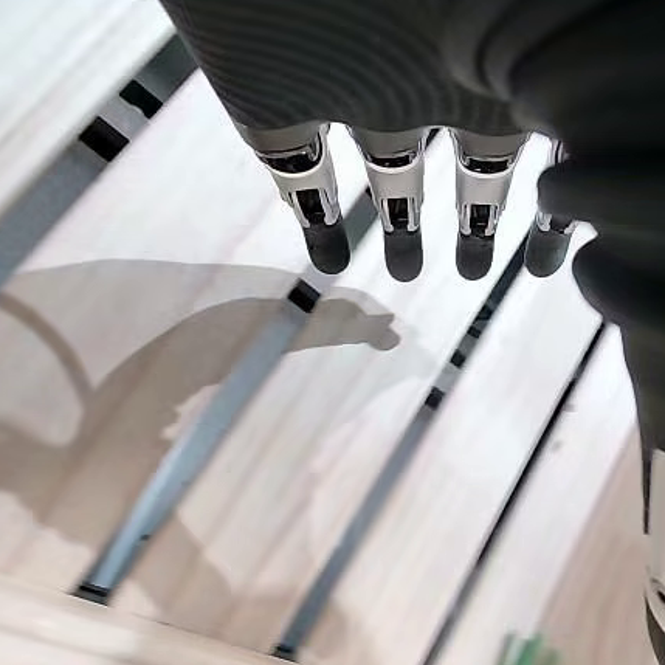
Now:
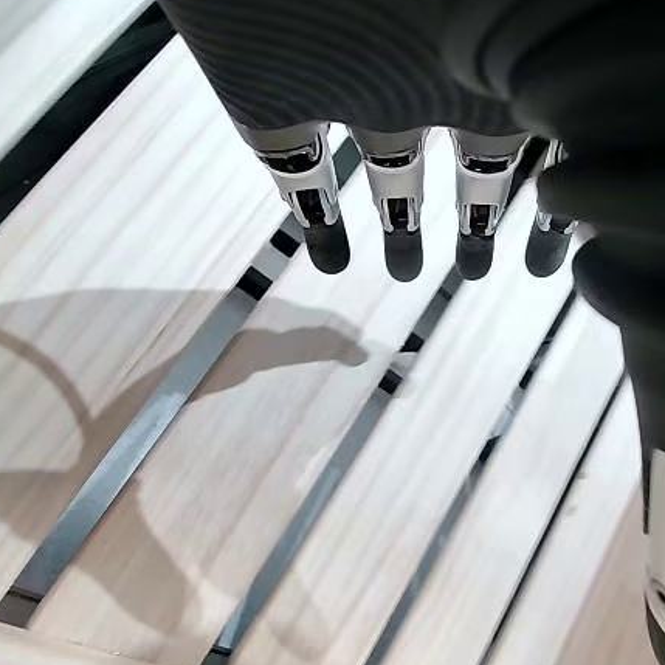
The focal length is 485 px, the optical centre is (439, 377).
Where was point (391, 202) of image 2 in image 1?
on the gripper
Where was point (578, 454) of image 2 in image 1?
[564, 385]
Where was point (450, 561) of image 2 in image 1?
[413, 488]
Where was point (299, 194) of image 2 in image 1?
on the gripper
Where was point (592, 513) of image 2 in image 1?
[582, 450]
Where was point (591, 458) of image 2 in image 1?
[582, 385]
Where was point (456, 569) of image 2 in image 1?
[420, 498]
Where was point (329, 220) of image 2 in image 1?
on the gripper
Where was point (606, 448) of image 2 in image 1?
[600, 377]
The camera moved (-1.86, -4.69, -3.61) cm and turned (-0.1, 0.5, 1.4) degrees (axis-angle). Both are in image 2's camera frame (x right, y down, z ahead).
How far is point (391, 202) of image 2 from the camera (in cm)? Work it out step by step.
In image 1: it moves with the camera, so can't triangulate
Estimated depth ≈ 15.3 cm
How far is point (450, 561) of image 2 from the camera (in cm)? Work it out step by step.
In image 1: (413, 488)
Lens distortion: small
With the camera's turn undone = (413, 488) rotated by (0.1, -0.5, -1.4) degrees = (411, 488)
Disparity in y = 488 - 561 = -73 px
Pixels from centre = 488 - 377 = 111 px
Depth = (focal length * move down - pixels from centre * move ahead) / disparity = (485 * (-4.69) - 111 * (-3.61)) / (-73) = (-2274.65 - (-400.71)) / (-73) = -1873.94 / (-73) = 25.7 cm
